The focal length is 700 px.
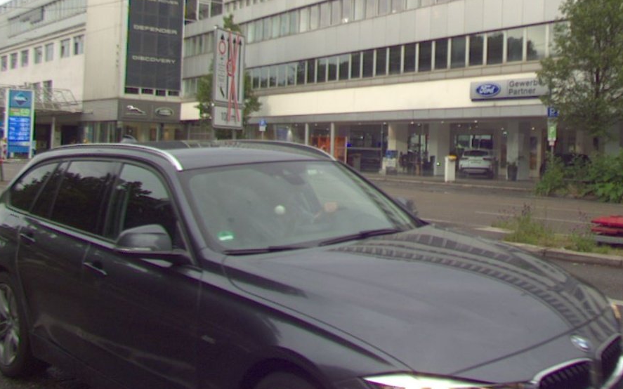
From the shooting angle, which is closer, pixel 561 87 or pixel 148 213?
pixel 148 213

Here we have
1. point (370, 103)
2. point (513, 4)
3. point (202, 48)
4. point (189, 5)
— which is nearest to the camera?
point (513, 4)

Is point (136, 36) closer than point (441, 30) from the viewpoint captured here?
No

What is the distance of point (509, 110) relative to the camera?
103 feet

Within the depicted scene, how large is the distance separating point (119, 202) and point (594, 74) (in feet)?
75.6

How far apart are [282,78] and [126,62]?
1454cm

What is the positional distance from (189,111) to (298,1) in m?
18.5

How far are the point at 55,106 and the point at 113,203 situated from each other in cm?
6445

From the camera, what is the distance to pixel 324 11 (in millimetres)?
47005

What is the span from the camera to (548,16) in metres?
29.4

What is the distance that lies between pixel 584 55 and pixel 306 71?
25.6 metres

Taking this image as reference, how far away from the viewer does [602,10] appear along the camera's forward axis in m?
23.2

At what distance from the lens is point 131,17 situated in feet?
198

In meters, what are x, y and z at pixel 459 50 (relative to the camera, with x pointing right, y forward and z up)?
(8.05, 36.94, 7.60)

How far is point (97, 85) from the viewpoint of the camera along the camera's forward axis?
63594mm

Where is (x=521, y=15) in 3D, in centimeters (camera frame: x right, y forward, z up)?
(959, 3062, 795)

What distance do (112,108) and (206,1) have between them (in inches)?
502

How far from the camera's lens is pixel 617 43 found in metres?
22.7

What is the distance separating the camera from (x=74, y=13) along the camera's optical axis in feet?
228

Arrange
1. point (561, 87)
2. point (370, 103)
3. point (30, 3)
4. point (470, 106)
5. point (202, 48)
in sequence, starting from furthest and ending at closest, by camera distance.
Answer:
point (30, 3)
point (202, 48)
point (370, 103)
point (470, 106)
point (561, 87)

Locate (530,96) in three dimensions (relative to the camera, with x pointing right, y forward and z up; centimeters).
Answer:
(976, 3010, 420)

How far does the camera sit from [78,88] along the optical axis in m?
68.3

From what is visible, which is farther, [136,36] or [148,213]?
[136,36]
